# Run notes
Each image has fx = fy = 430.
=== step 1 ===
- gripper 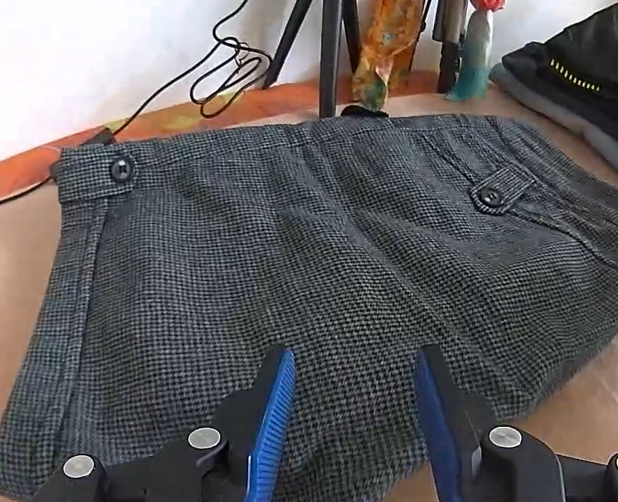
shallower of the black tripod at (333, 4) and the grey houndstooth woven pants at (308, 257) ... the grey houndstooth woven pants
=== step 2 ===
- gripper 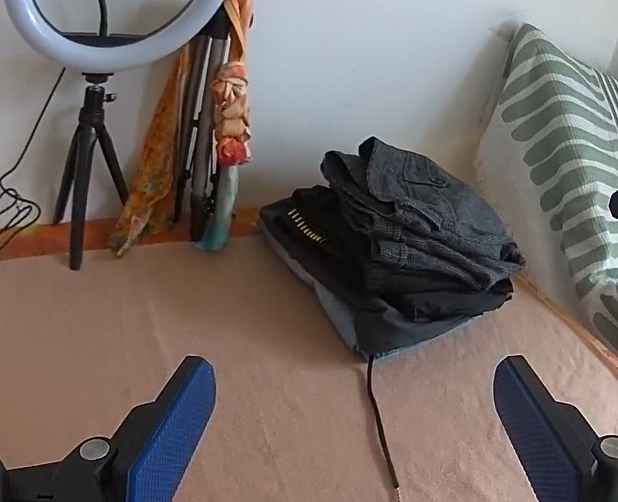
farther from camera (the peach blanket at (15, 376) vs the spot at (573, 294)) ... the spot at (573, 294)
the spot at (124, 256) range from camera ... 0.496 meters
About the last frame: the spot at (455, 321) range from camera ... 0.447 meters
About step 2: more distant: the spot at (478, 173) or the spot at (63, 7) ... the spot at (478, 173)
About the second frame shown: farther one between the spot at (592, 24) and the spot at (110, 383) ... the spot at (592, 24)
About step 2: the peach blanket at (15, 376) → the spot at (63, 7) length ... 0.388 meters
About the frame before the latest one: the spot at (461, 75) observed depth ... 0.438 meters
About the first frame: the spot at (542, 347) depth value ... 0.185 meters
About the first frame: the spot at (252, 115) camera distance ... 0.411 meters
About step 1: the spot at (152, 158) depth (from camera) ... 0.275 meters
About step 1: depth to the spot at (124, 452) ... 0.147 meters
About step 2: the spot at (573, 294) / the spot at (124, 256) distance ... 0.698 meters
